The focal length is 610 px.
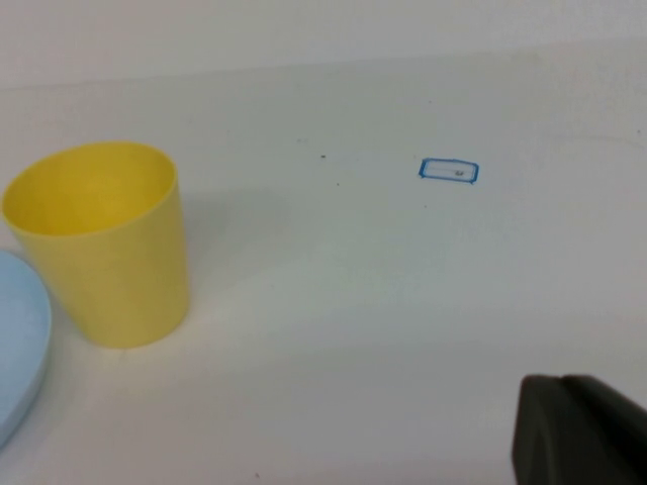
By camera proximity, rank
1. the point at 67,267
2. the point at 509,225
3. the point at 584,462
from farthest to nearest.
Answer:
the point at 509,225 > the point at 67,267 > the point at 584,462

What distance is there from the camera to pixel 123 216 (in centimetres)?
33.7

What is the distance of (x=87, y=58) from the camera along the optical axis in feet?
1.80

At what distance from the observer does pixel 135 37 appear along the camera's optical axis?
0.54 metres

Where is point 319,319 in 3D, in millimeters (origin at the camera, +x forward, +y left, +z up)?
(334, -3, -39)

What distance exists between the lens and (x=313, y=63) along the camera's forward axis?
0.56 metres

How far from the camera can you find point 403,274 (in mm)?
356

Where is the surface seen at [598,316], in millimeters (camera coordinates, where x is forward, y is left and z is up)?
(324, -149, -36)

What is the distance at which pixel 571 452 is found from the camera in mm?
84

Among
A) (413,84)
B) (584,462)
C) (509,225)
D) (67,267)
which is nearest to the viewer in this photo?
(584,462)

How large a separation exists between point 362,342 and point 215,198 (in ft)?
0.52

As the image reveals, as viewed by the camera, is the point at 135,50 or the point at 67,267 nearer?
the point at 67,267

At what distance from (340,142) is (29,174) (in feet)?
0.75

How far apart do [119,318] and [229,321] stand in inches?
2.30

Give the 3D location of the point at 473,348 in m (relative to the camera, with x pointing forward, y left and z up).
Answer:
(0.314, -0.081, -0.051)

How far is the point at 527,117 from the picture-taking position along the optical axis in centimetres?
47.3

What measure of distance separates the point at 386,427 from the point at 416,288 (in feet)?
0.30

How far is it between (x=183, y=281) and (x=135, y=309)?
0.03 meters

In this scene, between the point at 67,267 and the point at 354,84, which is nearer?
the point at 67,267

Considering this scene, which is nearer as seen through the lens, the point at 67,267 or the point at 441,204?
the point at 67,267

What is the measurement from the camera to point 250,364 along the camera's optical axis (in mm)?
314

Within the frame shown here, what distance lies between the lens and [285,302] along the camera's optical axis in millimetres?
345

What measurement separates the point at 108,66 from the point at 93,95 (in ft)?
0.12
